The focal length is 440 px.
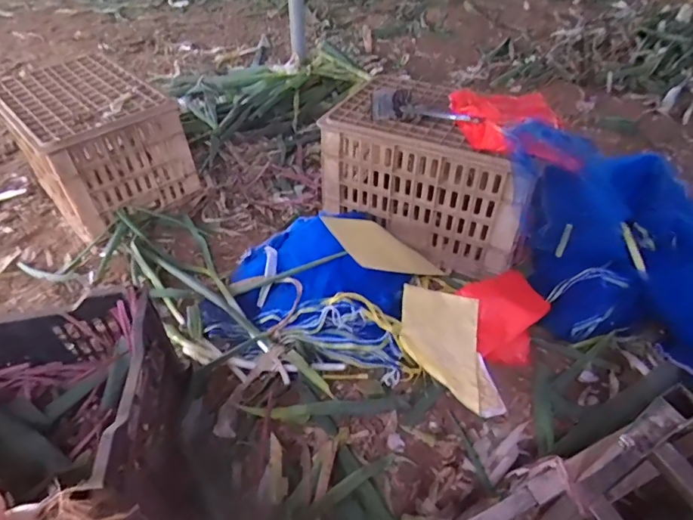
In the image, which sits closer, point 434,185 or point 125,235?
point 434,185

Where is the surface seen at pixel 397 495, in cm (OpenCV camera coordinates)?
(8.2, 38.0, 71.5)

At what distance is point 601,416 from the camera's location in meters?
0.795

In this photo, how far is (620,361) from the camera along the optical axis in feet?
2.837

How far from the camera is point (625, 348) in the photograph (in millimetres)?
885

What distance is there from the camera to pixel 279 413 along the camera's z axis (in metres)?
0.803

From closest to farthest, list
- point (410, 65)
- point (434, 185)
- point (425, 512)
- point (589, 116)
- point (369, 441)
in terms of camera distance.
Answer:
point (425, 512) → point (369, 441) → point (434, 185) → point (589, 116) → point (410, 65)

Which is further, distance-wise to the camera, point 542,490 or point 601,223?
point 601,223

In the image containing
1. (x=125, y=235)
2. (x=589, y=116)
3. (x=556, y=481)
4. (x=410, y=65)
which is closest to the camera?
(x=556, y=481)

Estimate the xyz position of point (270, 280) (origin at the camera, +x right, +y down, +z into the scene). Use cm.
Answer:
(-17.0, 4.7, 99.6)

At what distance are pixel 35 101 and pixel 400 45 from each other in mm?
1627

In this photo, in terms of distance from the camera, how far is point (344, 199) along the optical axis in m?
1.109

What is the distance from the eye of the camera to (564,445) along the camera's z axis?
0.775 meters

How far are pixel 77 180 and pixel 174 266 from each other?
0.298 m

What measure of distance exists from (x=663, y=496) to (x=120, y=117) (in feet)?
4.194

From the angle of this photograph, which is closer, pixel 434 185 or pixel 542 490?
pixel 542 490

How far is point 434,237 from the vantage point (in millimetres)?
1050

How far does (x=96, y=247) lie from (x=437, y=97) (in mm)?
934

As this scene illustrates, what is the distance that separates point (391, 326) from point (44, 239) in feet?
3.181

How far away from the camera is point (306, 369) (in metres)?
0.856

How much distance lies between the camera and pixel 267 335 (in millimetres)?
908

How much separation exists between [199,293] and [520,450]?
0.723m

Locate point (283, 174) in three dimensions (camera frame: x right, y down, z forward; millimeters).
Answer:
(-190, -257, 1328)
